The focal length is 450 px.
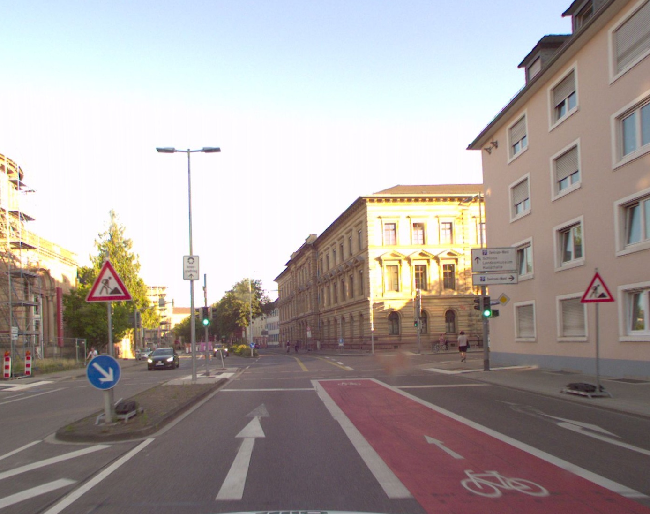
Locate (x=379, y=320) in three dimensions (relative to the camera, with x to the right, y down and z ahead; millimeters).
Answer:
(5578, 6752, 48307)

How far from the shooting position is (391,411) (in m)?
9.50

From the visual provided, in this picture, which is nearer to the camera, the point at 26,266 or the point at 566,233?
the point at 566,233

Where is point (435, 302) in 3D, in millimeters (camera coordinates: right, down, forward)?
(11497, 4988, 49652)

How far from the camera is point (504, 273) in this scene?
780 inches

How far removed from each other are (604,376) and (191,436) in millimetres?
13834

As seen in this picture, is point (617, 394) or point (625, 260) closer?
point (617, 394)

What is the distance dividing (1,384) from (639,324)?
24958 mm

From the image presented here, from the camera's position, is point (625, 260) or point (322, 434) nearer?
point (322, 434)

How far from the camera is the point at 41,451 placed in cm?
608

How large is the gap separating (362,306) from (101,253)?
35666mm

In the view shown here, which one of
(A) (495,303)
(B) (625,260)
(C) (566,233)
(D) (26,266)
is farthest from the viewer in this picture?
(D) (26,266)

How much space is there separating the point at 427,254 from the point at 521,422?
140 ft

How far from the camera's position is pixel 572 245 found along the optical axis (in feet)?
66.0

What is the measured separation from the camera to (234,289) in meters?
57.5

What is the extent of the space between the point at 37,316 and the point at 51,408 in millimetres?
29120

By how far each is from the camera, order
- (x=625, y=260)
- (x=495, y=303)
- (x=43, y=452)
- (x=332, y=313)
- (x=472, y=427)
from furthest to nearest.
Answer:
1. (x=332, y=313)
2. (x=495, y=303)
3. (x=625, y=260)
4. (x=472, y=427)
5. (x=43, y=452)

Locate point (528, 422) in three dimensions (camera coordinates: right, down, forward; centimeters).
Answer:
(365, 297, 818)

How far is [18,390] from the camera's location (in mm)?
17133

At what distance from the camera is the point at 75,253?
140 ft

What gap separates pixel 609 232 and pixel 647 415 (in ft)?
27.8

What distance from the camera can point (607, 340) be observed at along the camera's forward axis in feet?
50.8

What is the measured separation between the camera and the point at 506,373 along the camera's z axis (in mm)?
17424
